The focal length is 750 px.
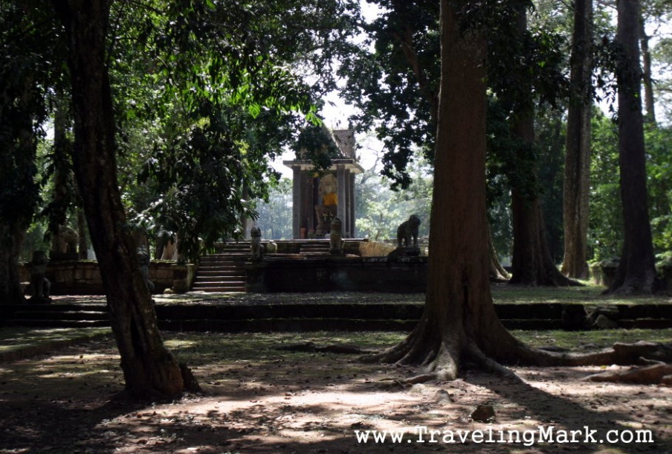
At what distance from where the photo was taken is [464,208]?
26.2 ft

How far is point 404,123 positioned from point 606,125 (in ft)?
17.5

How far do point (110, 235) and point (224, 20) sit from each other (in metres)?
3.56

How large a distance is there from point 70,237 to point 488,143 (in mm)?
12217

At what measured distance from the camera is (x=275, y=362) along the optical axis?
8.89 metres

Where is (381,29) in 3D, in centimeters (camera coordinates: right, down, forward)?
(105, -456, 1730)

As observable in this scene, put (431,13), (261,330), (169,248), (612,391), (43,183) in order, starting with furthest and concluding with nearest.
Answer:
(169,248)
(431,13)
(261,330)
(43,183)
(612,391)

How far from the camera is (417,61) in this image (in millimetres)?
17642

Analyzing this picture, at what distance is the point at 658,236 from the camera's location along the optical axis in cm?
680

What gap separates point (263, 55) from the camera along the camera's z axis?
25.7 feet

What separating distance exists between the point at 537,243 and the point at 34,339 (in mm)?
13761

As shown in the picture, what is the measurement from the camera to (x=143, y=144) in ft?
77.2

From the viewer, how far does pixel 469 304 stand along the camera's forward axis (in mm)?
7931

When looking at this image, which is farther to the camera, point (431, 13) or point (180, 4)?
point (431, 13)

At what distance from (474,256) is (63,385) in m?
4.44

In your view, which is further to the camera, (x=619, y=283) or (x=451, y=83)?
(x=619, y=283)

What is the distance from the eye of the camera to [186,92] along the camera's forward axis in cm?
878

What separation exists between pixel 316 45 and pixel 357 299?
5.59 meters

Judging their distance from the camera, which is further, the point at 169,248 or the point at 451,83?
the point at 169,248

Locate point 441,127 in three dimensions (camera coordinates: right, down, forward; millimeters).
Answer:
(1152, -1087, 8215)

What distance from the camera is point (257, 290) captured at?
63.4 ft

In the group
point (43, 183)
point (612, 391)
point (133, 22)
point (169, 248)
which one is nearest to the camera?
point (612, 391)

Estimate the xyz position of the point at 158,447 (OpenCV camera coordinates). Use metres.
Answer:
(-1.09, 1.35, 4.57)
